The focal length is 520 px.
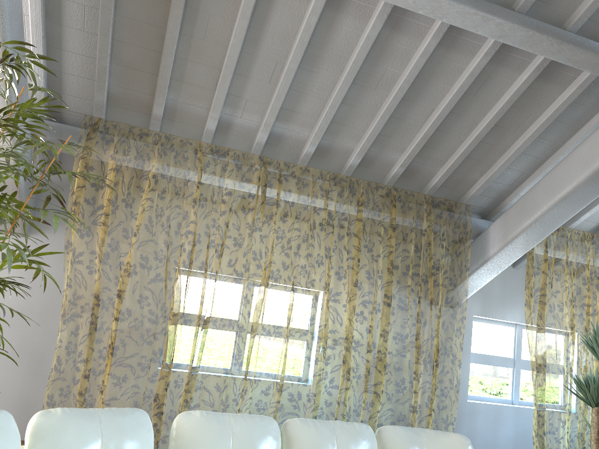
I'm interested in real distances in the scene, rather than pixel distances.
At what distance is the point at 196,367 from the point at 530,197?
10841mm

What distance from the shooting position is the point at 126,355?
9278 mm

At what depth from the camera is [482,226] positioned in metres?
5.19

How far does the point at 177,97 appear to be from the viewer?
402cm

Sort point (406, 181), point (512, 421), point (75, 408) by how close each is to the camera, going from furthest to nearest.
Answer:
point (512, 421)
point (406, 181)
point (75, 408)

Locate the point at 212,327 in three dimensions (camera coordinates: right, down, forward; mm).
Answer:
(-1627, 1921, 9654)

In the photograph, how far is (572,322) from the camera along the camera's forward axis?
580 inches

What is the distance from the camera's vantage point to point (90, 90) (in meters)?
3.95

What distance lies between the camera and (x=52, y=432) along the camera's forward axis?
1863 millimetres

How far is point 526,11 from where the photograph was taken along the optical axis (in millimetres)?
3423

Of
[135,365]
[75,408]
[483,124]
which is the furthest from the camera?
[135,365]

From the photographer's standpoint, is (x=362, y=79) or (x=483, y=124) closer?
(x=362, y=79)

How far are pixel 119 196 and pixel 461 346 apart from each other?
6.96m

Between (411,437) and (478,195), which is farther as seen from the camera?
(478,195)

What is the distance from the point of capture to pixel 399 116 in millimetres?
4225

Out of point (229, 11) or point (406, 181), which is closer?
point (229, 11)

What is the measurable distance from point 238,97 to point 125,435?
107 inches

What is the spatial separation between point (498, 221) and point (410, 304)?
5476mm

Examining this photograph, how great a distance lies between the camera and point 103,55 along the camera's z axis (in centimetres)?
363

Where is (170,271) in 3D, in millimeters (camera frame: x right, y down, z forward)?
(-2466, 900, 9916)

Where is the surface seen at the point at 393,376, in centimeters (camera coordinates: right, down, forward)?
(174, 280, 955)

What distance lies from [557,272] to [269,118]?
9213 mm

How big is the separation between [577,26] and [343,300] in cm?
703
